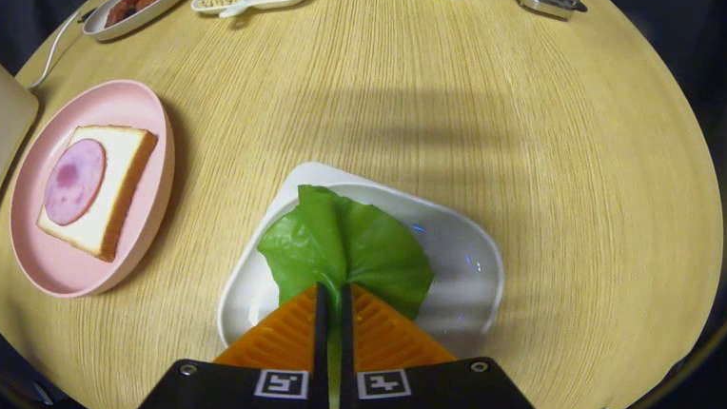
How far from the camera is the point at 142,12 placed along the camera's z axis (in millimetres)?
241

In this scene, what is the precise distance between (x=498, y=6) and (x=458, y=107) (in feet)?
0.617

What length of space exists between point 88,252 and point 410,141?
24.0 centimetres

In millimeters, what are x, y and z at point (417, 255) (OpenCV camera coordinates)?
(27, 30, 156)

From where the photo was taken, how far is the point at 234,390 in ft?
0.203

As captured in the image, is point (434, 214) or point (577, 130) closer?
point (434, 214)

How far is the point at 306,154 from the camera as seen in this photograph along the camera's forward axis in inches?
7.83

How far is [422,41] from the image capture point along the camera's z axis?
235mm

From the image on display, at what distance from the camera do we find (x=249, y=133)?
0.206 metres

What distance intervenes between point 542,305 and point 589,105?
7.70 inches

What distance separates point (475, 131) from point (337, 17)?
0.188m

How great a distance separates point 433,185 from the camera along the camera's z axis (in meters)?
0.190

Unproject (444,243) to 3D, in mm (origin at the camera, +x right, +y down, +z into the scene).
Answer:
(47, 26, 175)

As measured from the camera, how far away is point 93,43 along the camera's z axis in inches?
10.77

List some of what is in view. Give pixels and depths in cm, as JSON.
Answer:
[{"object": "white tray", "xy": [470, 256], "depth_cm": 17.1}, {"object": "tabletop", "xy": [403, 85], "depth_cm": 21.8}]

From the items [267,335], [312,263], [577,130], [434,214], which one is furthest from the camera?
[577,130]

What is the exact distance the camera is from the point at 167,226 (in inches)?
7.12

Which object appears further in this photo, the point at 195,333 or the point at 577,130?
the point at 577,130
